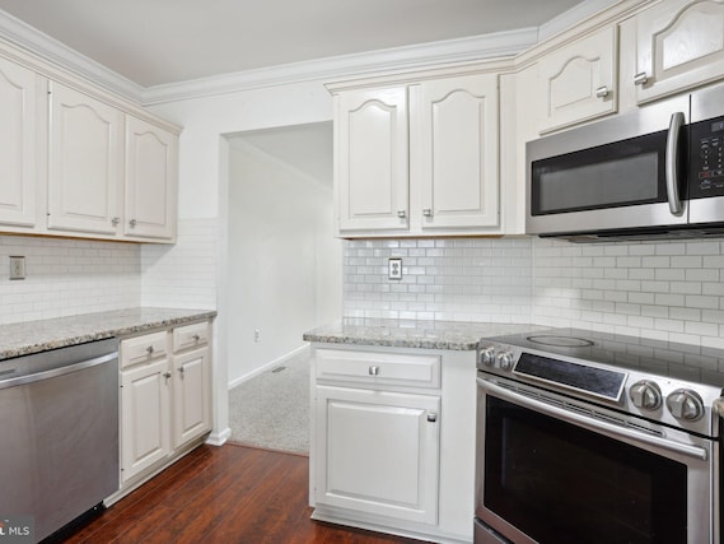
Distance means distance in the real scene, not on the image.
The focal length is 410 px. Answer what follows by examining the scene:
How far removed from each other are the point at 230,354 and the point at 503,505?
2.86 m

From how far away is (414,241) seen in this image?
2394mm

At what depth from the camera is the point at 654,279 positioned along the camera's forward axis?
1763 mm

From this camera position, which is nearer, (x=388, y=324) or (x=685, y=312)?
(x=685, y=312)

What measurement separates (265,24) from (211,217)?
1.22 meters

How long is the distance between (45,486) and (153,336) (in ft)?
2.53

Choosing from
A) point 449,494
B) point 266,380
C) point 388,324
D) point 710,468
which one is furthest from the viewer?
point 266,380

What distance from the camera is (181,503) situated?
2028mm

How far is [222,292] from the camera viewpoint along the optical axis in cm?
278

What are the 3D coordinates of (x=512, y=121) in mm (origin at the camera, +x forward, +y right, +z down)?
(1951, 707, -708)

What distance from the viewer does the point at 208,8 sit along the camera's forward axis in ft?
6.51

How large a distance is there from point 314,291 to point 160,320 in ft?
13.0

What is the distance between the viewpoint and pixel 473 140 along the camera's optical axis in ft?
6.51

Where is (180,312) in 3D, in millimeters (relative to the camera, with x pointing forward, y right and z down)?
(2555, -1145, 256)

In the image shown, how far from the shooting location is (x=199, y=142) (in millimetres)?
2802

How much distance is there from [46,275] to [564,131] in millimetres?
2726

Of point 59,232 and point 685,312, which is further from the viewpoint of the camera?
point 59,232

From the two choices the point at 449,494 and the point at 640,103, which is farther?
the point at 449,494

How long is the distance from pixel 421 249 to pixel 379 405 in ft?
3.15

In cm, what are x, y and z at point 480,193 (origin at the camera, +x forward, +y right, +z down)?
(199, 57, -38)

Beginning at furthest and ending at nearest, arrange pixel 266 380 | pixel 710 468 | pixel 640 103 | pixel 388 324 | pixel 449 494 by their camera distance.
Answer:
pixel 266 380, pixel 388 324, pixel 449 494, pixel 640 103, pixel 710 468

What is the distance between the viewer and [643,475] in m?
1.19

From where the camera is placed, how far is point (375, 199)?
2.11m
